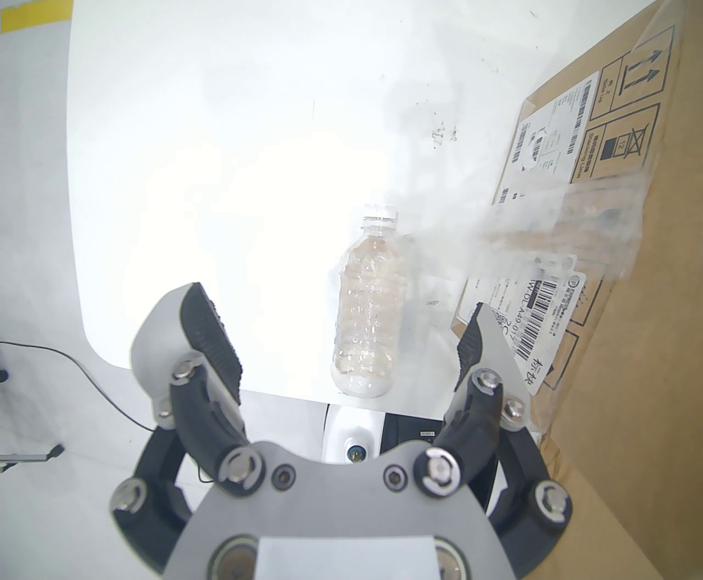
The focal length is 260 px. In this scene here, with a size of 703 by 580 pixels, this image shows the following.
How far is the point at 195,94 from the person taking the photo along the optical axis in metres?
0.248

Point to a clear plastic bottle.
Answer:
[368, 308]

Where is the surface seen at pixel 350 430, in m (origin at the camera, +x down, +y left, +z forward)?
(0.353, -0.024, 0.666)

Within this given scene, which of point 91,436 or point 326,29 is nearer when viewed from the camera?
point 326,29

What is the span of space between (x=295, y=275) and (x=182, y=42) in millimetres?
256

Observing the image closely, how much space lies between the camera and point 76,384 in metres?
1.101

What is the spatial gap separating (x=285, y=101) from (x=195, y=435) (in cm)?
28.4

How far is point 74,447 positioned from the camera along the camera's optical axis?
1.200m

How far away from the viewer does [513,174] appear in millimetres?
227

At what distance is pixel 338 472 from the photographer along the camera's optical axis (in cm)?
5.8

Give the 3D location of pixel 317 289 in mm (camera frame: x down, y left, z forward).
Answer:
(-3, 26, 291)

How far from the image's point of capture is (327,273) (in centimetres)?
28.6

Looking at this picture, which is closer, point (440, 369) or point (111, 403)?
point (440, 369)

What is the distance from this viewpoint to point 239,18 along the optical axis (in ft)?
0.749

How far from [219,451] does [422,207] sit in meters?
0.259

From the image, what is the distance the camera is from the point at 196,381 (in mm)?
80

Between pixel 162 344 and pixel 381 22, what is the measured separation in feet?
1.019

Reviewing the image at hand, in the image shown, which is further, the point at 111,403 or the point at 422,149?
the point at 111,403
